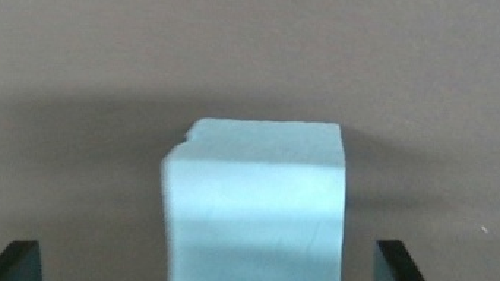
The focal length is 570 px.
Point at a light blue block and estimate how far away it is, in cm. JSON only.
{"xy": [253, 189], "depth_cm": 17.2}
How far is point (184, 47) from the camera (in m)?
0.24
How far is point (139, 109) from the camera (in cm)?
24.3
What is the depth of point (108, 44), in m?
0.24
